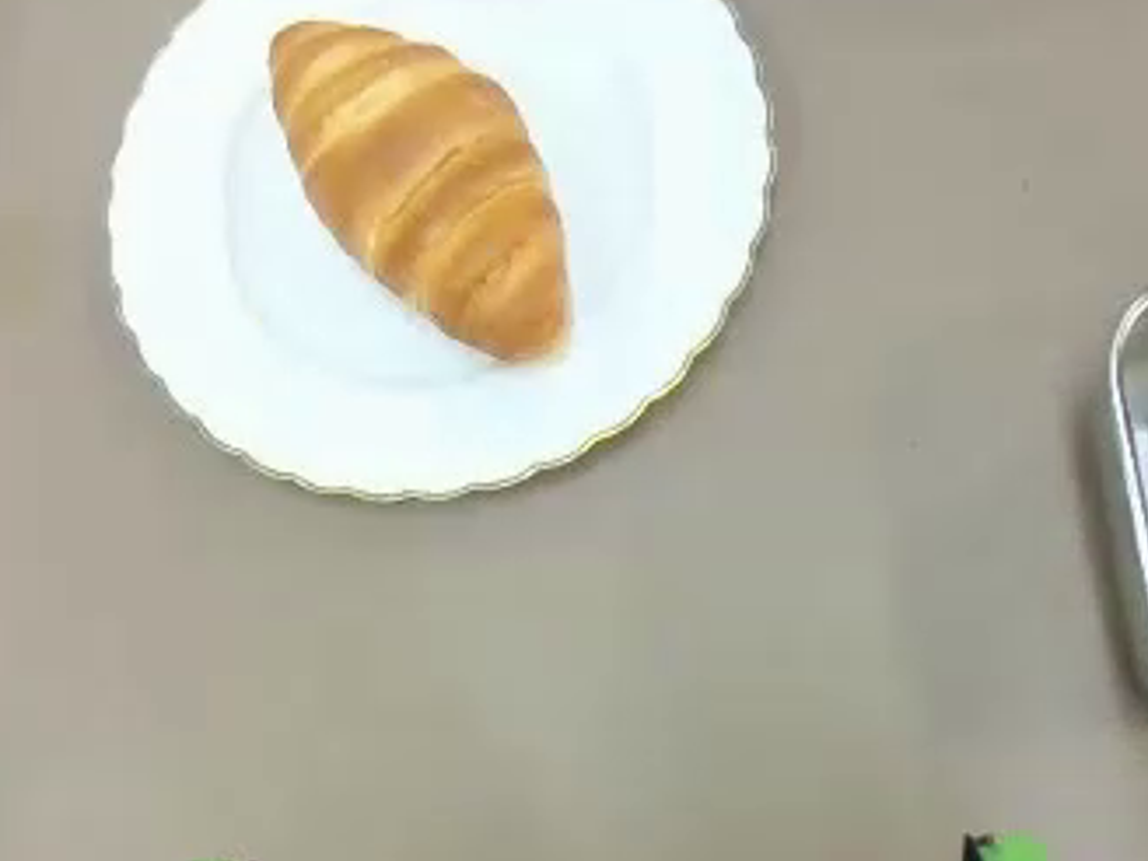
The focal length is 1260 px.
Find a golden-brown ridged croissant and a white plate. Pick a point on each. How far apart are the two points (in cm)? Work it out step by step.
Golden-brown ridged croissant: at (414, 155), depth: about 36.4 cm
White plate: at (274, 341), depth: about 39.8 cm
Difference across the image: about 7.0 cm
Depth difference = 39.8 - 36.4 = 3.4 cm
Straight-line distance = sqrt(difference across the image^2 + depth difference^2) = sqrt(7.0^2 + 3.4^2) = 7.8 cm
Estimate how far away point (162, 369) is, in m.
0.396
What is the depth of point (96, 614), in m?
0.403
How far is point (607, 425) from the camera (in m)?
0.370
